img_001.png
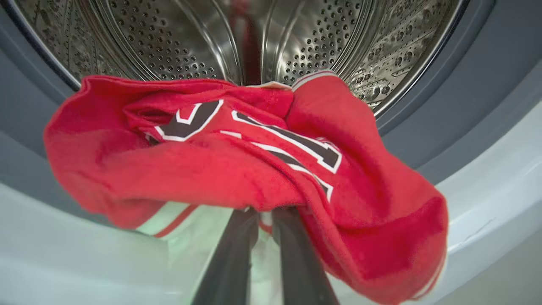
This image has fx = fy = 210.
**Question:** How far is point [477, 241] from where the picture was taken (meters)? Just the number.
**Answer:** 0.154

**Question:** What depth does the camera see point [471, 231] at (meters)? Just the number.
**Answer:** 0.151

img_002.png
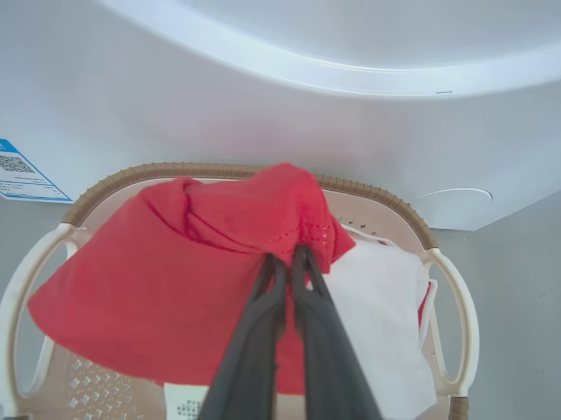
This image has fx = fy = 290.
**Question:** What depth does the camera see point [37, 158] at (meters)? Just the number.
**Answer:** 0.242

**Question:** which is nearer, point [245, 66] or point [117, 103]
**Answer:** point [245, 66]

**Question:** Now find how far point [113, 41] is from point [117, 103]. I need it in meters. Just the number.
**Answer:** 0.048

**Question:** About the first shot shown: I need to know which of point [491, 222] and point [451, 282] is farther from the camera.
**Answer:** point [451, 282]

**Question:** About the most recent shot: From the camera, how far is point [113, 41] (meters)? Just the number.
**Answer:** 0.145

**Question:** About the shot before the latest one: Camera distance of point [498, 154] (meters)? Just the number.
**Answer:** 0.120

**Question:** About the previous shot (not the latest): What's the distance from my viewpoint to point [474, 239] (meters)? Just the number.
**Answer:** 0.153

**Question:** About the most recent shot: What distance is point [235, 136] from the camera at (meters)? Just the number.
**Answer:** 0.216

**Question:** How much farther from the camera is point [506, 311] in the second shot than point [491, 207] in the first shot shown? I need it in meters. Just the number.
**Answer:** 0.187

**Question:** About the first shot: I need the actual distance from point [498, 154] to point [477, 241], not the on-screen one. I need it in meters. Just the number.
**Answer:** 0.082

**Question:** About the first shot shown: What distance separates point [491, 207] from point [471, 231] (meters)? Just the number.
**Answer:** 0.023

